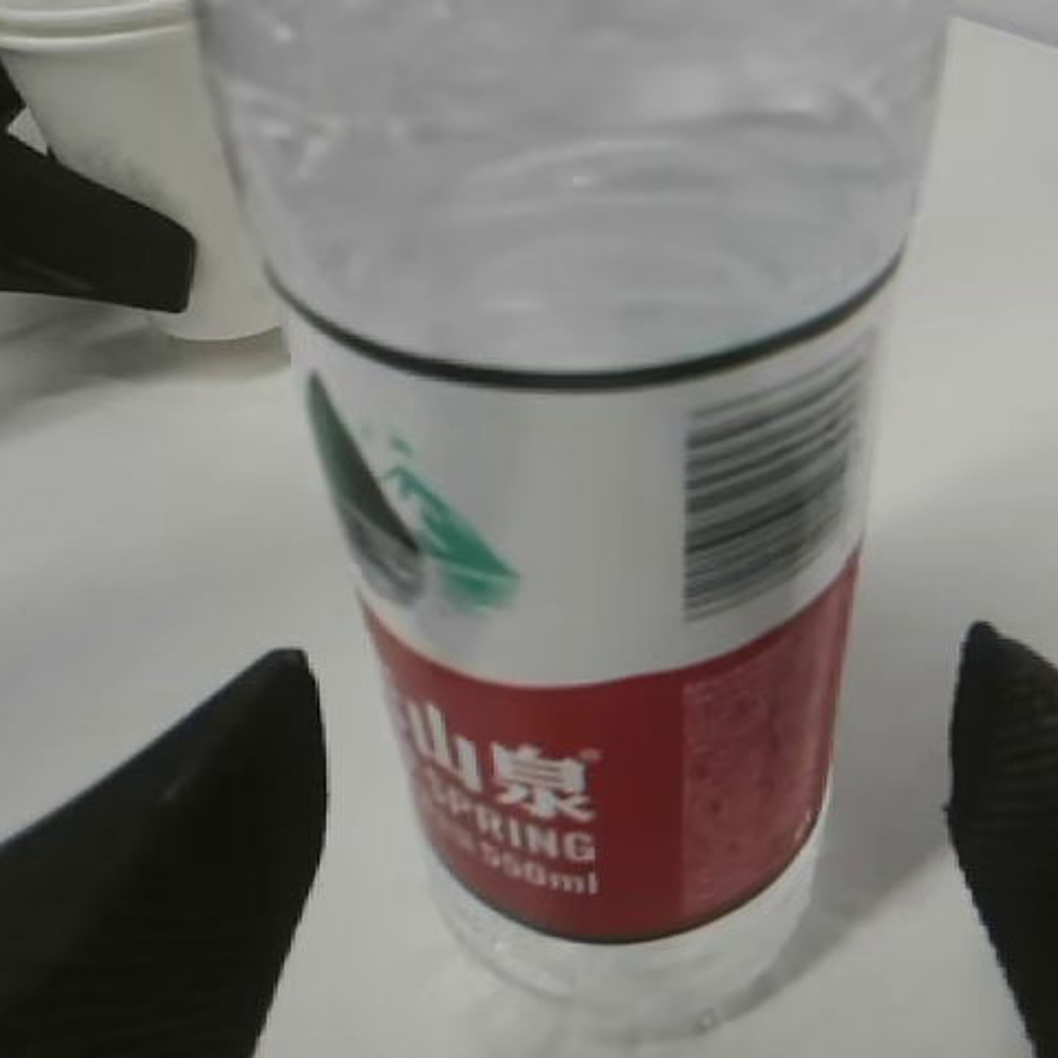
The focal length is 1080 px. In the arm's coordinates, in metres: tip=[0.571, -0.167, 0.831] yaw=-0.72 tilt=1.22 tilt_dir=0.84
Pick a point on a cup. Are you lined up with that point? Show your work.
Cup: at (139, 175)
Where the gripper would land, going straight down: (638, 716)
Gap right in the picture: about -0.120 m
Gap up in the picture: about 0.181 m
Picture right, in the arm's axes = (cos(yaw), sin(yaw)) = (cos(-0.72), sin(-0.72)) = (0.752, -0.659)
Picture up, in the arm's axes = (-sin(yaw), cos(yaw)) = (0.659, 0.752)
Move = gap right * picture right + gap up * picture up = -0.120 * (0.752, -0.659) + 0.181 * (0.659, 0.752) = (0.029, 0.215) m
Target = tip + move = (0.571, -0.167) + (0.029, 0.215) = (0.600, 0.048) m
Distance to move = sqrt(0.029^2 + 0.215^2) = 0.217 m
Lined up (within 0.02 m)? 0.217 >= 0.02, so no
